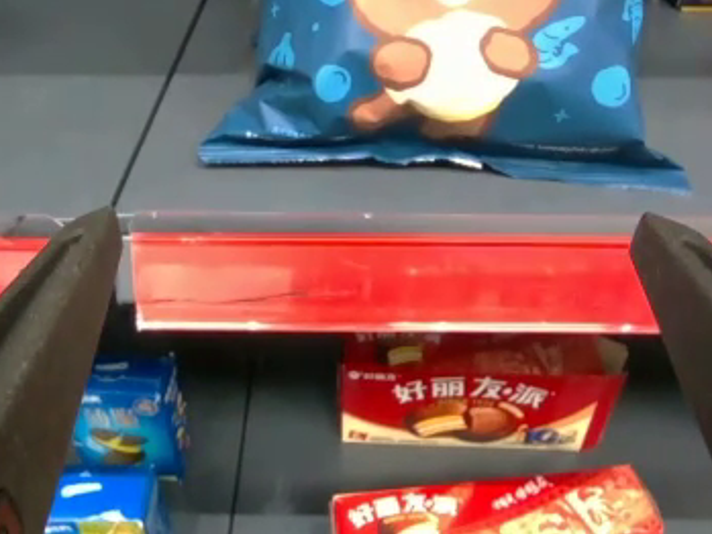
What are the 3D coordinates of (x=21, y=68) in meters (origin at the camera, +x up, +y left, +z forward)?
(0.116, 0.195, 0.376)

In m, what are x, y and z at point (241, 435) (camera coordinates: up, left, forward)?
(-0.174, 0.119, 0.691)

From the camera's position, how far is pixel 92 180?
0.29m

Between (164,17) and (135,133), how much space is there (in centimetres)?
16.0

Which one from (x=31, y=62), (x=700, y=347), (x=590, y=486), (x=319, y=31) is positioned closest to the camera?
(x=700, y=347)

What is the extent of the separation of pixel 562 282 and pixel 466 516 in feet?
0.97

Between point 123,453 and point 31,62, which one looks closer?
point 31,62

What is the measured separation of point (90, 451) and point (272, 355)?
221 millimetres

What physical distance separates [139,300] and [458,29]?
0.17 m

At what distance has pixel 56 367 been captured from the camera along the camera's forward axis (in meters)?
0.09

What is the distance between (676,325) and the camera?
11.1 cm

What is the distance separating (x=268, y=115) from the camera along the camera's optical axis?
0.29 metres

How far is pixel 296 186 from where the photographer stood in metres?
0.29

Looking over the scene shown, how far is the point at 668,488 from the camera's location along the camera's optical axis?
0.67m

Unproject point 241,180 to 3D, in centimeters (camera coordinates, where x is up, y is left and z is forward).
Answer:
(3.8, 5.1, 29.1)

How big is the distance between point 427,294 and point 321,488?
434 mm

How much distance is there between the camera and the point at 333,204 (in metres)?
0.28

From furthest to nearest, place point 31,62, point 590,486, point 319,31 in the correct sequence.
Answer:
point 590,486
point 31,62
point 319,31

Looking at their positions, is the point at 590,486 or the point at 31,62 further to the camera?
the point at 590,486

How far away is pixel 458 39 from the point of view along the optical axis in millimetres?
268

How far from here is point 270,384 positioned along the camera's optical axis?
0.73 meters

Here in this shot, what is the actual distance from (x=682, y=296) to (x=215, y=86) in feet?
1.00

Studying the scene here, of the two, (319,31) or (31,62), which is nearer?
(319,31)
